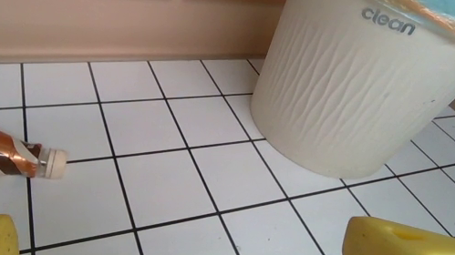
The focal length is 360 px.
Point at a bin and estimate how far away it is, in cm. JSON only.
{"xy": [364, 64], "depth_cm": 38.1}
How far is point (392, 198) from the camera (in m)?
0.490
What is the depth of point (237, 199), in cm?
43.4
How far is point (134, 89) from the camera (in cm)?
54.9
